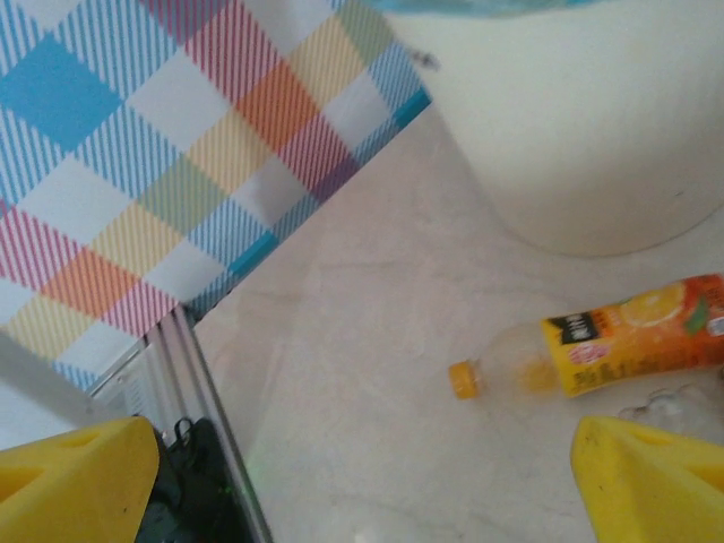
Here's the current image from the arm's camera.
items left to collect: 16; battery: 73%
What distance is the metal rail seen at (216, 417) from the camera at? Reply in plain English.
The metal rail seen at (216, 417) is at a depth of 52.7 centimetres.

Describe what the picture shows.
A gripper with yellow fingers is over a pale floor where a plastic bottle with an orange label lies near a cream-coloured bin, with a colourful checked cloth or covering at the upper left.

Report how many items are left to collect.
16 items

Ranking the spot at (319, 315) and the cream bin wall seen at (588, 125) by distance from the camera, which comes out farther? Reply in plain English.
For the spot at (319, 315) versus the cream bin wall seen at (588, 125), the deeper object is the spot at (319, 315).

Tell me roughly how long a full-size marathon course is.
A marathon course is about 42.2 kilometres long.

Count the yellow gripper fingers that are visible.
There are two yellow gripper fingers.

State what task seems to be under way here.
The gripper seems to be about to pick up an empty bottle, perhaps to put it in the bin.

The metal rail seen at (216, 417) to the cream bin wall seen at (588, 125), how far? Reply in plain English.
The straight-line distance between the metal rail seen at (216, 417) and the cream bin wall seen at (588, 125) is 48.1 centimetres.

